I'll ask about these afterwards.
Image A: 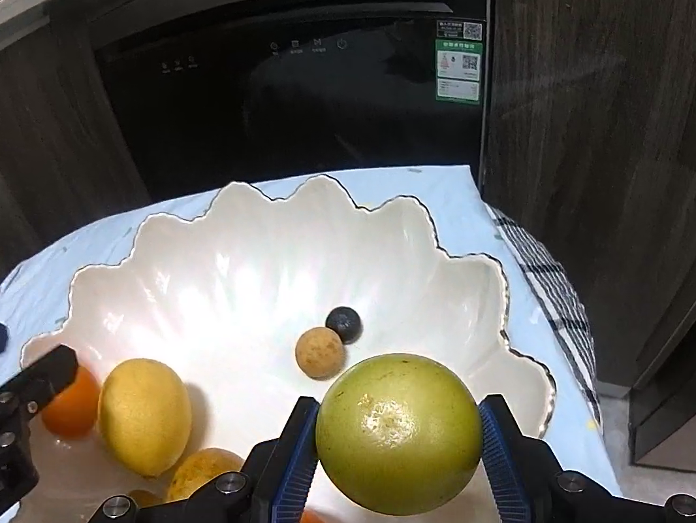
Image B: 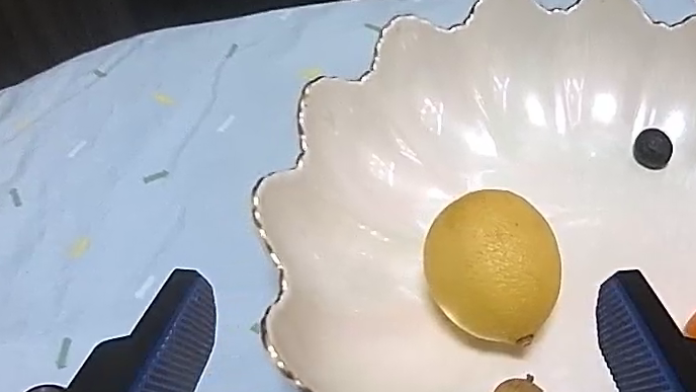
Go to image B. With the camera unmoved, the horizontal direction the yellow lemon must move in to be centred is left.
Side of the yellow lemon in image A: left.
